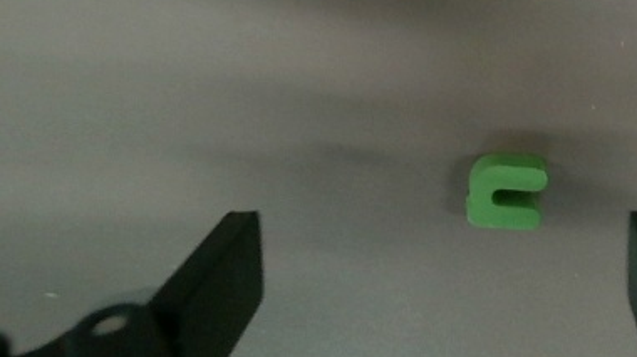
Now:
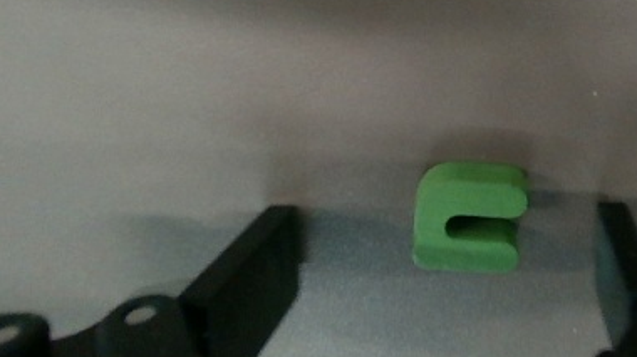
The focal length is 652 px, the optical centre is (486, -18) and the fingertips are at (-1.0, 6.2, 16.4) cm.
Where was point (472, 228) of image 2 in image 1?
[509, 198]
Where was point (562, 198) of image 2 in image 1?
[569, 177]
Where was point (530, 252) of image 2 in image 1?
[548, 215]
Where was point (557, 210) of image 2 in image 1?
[566, 185]
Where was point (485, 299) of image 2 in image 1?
[514, 247]
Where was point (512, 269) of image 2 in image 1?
[535, 227]
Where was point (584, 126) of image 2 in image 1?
[585, 129]
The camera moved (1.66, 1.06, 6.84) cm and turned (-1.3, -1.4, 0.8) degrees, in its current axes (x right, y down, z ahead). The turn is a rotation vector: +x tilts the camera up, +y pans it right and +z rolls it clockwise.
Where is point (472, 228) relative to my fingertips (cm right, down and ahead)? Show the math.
In image 1: (509, 198)
Lens distortion: small
With the camera's turn undone = (509, 198) rotated by (1.3, 1.4, -0.8) degrees = (528, 182)
Disparity in x = 528 − 472 = 56 px
Pixels from centre = 528 − 486 = 42 px
Depth = (focal length × move right − pixels from centre × move ahead) ÷ disparity = (652 × 1.66 − 42 × 6.84) ÷ 56 = (1082.32 − 287.28) ÷ 56 = 795.04 ÷ 56 = 14.2 cm
Right of the camera = (x − centre x) × depth ÷ focal length = (472 − 486) × 14.2 ÷ 652 = -0.3 cm
Down from the camera = (y − centre y) × depth ÷ focal length = (228 − (-18)) × 14.2 ÷ 652 = 5.4 cm
Offset = (right, down, depth) − fingertips = (-0.3, 5.4, 14.2) − (-1.0, 6.2, 16.4) = (0.7, -0.8, -2.2) cm
If I closed now, would that point be between the fingertips? maybe
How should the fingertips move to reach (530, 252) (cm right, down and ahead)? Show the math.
In image 1: (548, 215)
Lens distortion: small
With the camera's turn undone = (548, 215) rotated by (1.3, 1.4, -0.8) degrees = (567, 198)
Disparity in y = 198 − 252 = -54 px
Pixels from centre = 198 − (-18) = 216 px
Depth = (focal length × move down − pixels from centre × move ahead) ÷ disparity = (652 × 1.06 − 216 × 6.84) ÷ (-54) = (691.12 − 1477.44) ÷ (-54) = -786.32 ÷ (-54) = 14.6 cm
Right of the camera = (x − centre x) × depth ÷ focal length = (530 − 486) × 14.6 ÷ 652 = 1.0 cm
Down from the camera = (y − centre y) × depth ÷ focal length = (252 − (-18)) × 14.6 ÷ 652 = 6.0 cm
Offset = (right, down, depth) − fingertips = (1.0, 6.0, 14.6) − (-1.0, 6.2, 16.4) = (2.0, -0.2, -1.8) cm
If I closed now, would that point be between the fingertips? maybe
